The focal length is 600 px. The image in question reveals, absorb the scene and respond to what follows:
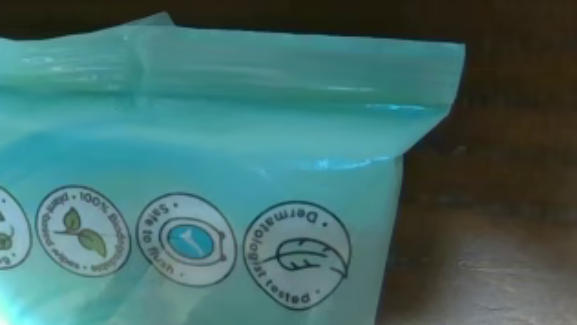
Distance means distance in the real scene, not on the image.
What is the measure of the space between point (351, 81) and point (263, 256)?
0.085 ft

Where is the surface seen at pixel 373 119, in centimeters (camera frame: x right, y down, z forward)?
(1.1, -0.5, 7.9)

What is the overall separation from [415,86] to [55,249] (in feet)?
0.180

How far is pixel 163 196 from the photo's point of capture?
79 millimetres

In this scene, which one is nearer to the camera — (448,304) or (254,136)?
(254,136)

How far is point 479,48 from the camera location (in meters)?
0.091

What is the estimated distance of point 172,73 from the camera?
0.257ft

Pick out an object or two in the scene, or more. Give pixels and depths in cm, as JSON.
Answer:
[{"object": "teal wipes pack", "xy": [152, 188], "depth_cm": 7.9}]

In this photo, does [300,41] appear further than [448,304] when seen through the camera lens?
No

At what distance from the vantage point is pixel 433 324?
3.99 inches

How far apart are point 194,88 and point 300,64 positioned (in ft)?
0.047

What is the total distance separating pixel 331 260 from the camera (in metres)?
0.082

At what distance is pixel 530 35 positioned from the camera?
89 millimetres

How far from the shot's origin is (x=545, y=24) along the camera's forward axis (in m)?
0.089

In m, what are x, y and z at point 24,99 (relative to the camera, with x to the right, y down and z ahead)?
(-0.037, -0.009, 0.081)

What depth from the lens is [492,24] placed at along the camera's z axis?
9.0 centimetres

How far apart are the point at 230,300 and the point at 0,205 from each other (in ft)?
0.118
